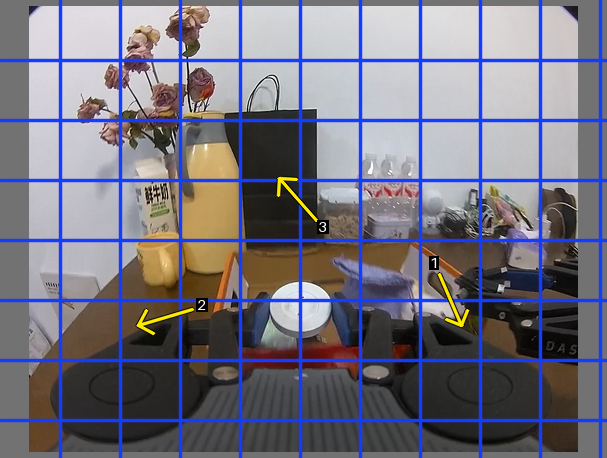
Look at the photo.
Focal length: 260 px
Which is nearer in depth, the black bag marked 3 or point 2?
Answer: Point 2
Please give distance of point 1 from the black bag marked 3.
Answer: 18.8 in
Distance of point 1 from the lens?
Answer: 9.2 in
